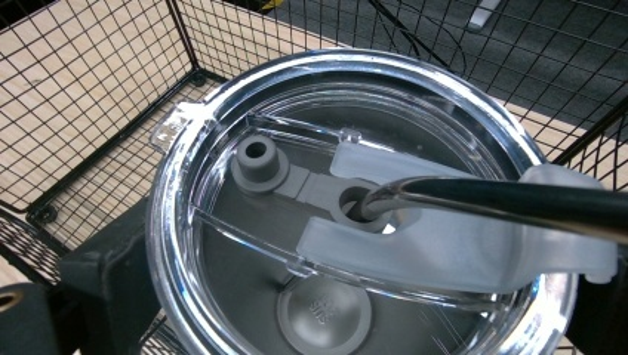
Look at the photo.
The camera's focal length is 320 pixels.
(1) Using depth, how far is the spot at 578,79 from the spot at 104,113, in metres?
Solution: 1.576
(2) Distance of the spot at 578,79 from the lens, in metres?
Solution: 1.241
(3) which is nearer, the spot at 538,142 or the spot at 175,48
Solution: spot at 538,142
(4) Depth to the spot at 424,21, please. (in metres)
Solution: 1.414
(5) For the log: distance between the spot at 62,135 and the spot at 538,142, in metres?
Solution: 0.439
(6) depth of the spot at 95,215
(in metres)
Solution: 0.253
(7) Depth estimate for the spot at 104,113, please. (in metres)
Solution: 0.309
